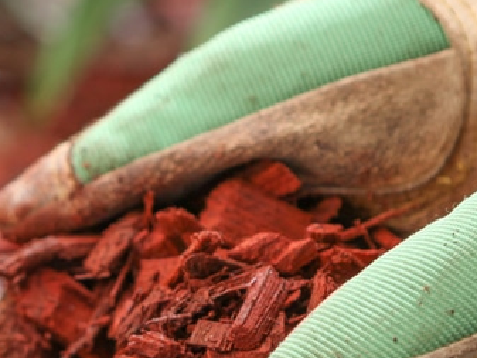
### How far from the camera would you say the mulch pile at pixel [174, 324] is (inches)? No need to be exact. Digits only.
14

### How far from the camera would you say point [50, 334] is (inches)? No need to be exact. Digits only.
15

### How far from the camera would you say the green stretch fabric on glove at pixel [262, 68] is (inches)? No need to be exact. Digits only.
15

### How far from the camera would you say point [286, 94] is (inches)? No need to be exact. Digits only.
15

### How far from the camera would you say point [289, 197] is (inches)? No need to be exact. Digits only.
15

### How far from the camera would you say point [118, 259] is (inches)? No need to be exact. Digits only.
15

